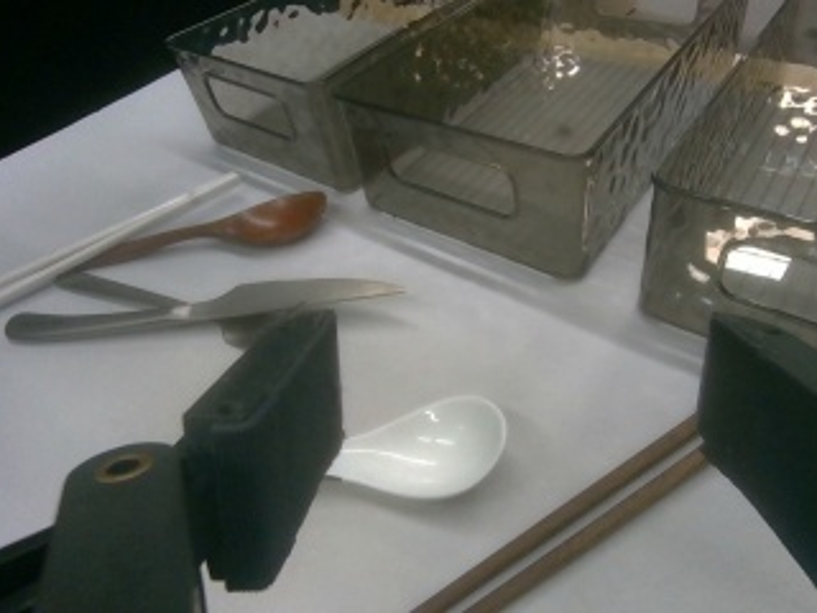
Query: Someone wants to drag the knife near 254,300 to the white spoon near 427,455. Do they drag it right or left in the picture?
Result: right
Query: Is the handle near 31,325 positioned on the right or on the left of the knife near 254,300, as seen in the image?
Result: left
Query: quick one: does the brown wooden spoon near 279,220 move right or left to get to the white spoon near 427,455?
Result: right
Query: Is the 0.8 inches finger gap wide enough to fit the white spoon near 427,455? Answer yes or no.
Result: no
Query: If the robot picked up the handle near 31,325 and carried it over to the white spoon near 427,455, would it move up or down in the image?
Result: down
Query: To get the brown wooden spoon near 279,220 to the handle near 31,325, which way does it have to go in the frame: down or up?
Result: down
